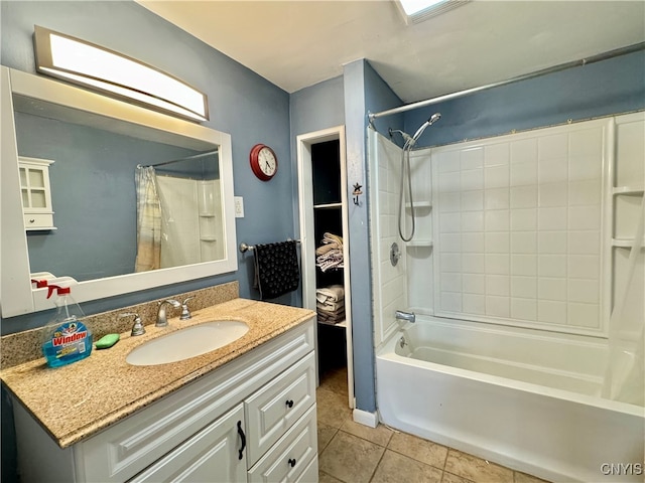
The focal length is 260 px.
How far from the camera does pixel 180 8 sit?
1.17 m

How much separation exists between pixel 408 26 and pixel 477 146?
109 cm

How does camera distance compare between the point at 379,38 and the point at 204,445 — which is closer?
the point at 204,445

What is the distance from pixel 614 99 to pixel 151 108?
263 cm

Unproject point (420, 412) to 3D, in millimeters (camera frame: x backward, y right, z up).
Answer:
(-1559, 582, -1012)

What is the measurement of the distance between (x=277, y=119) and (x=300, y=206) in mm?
633

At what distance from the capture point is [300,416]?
3.81ft

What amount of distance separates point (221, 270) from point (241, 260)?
17 cm

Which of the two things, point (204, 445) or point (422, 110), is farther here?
point (422, 110)

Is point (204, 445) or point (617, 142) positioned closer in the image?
point (204, 445)

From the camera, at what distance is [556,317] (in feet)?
6.03

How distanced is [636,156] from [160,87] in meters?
2.63

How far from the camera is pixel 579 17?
1.28 m

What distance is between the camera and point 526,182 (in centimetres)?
188

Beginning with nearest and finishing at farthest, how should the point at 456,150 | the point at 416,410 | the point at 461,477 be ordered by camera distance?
the point at 461,477 → the point at 416,410 → the point at 456,150

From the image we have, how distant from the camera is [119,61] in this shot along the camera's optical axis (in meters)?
1.04

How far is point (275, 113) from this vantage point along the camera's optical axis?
1841 millimetres

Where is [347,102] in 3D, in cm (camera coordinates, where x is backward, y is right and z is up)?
(-164, 15, 87)

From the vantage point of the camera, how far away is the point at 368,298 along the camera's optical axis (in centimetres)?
165

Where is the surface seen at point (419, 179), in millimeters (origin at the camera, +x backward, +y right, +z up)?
(-2240, 828, 528)

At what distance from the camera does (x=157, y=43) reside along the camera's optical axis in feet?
3.93

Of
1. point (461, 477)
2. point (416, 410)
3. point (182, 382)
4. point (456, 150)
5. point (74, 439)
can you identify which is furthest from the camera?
point (456, 150)

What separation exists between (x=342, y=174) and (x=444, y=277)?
4.09ft
